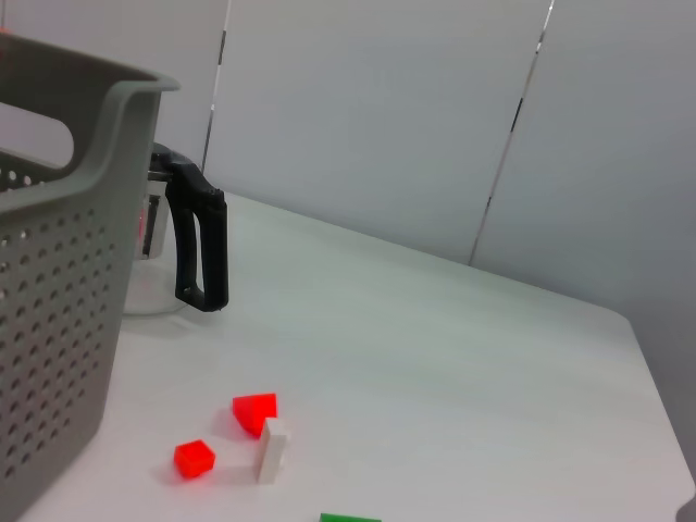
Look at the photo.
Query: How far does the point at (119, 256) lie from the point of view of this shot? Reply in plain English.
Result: The point at (119, 256) sits about 30.9 cm away.
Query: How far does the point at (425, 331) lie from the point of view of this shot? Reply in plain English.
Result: The point at (425, 331) sits about 61.9 cm away.
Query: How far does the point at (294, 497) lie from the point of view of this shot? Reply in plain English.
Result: The point at (294, 497) sits about 35.6 cm away.
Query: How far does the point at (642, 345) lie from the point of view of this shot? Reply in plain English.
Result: The point at (642, 345) sits about 85.9 cm away.
